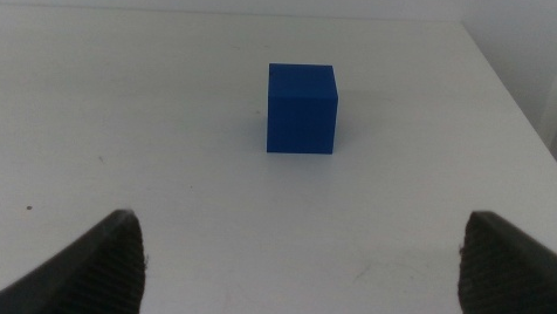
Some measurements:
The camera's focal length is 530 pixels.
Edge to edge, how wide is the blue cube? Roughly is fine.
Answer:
A gripper closing on the blue cube needs an opening of about 5 centimeters.
